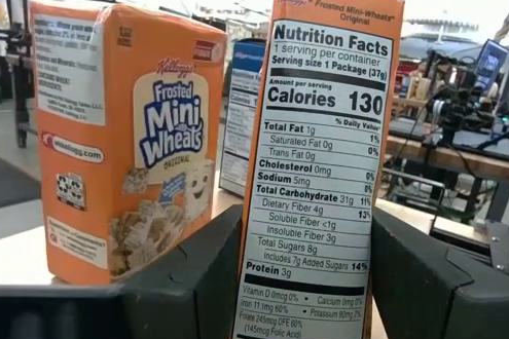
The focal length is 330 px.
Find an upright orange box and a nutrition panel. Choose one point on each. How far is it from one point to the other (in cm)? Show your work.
Upright orange box: pixel (135, 139), depth ~ 12.8 cm
Nutrition panel: pixel (253, 273), depth ~ 9.0 cm
Offset across the image ~ 6.2 cm
Depth offset = 12.8 - 9.0 = 3.8 cm
Total distance = sqrt(offset across the image**2 + depth offset**2) = sqrt(6.2**2 + 3.8**2) = 7.3 cm
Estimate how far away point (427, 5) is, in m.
4.868
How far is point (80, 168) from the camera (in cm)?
12.4
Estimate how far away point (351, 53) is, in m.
0.094
